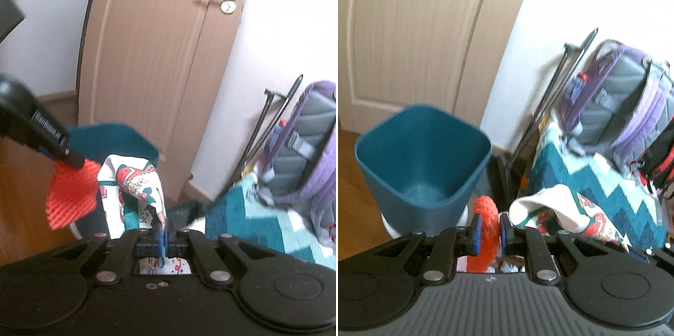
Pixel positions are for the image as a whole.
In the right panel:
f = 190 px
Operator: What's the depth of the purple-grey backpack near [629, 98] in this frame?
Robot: Close to 17.7 in.
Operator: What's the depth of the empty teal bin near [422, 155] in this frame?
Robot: Close to 18.7 in.
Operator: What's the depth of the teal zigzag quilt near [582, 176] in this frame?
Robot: Close to 21.2 in.
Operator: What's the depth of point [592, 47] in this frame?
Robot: Close to 21.2 in.
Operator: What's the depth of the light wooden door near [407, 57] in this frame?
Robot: Close to 22.1 in.
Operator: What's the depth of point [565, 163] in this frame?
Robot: Close to 21.4 in.
